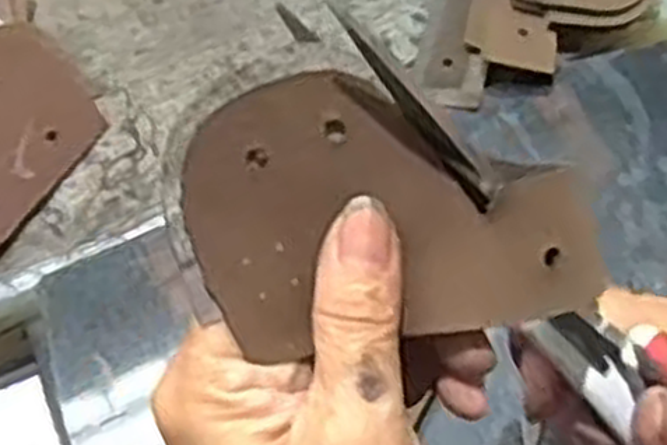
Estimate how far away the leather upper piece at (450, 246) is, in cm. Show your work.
Opposite edges: (179, 217), (591, 217)
Real size ≈ 9.2 cm
Size in pixels = 591 - 179 = 412 px
Focal length ≈ 1080 px
Distance from the camera = focal length × real size / size in pixels = 1080 × 9.2 / 412 = 24.1 cm
